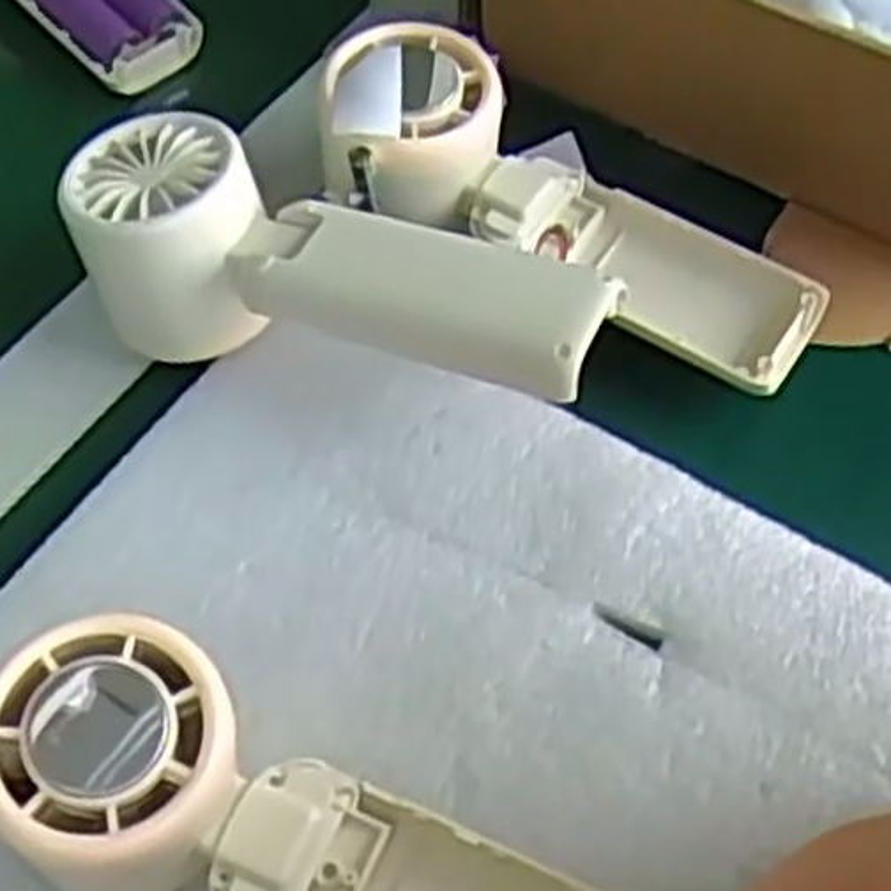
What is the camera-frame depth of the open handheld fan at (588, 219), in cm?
42.3
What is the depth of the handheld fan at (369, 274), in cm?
40.2
